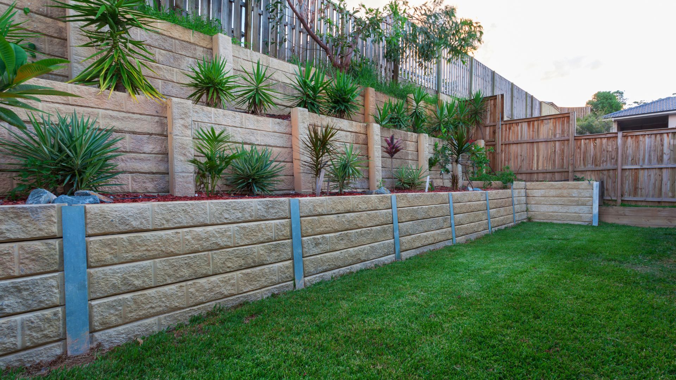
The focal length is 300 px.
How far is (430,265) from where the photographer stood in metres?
4.16

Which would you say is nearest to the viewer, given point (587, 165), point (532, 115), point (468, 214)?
point (468, 214)

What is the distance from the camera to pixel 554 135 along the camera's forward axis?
8.69 metres

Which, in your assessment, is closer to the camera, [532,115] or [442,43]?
[442,43]

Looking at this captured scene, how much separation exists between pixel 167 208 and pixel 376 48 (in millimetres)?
7680

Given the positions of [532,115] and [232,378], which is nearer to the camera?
[232,378]

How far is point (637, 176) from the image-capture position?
25.2ft

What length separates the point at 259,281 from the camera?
2941 millimetres

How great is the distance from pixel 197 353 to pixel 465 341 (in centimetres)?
187

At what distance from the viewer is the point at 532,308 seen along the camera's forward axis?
108 inches

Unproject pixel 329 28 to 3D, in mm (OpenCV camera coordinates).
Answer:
(-211, -3801, 7156)

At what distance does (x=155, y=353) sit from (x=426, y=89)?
9.84 meters

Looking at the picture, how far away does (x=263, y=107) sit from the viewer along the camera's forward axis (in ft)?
15.2

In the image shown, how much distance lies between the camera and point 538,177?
896cm

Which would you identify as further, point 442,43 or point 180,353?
point 442,43

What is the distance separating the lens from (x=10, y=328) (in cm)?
173

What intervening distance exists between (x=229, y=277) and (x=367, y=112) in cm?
505

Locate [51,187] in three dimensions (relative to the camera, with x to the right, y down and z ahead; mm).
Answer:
(-2439, -19, 2588)

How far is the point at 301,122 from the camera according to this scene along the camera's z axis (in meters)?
4.61

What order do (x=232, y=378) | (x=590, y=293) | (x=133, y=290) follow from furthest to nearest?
(x=590, y=293), (x=133, y=290), (x=232, y=378)

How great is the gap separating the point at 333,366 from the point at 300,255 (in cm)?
146

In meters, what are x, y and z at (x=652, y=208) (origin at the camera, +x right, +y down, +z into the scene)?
(7.21, 0.42, 6.96)

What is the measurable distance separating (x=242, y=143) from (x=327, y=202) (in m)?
1.46
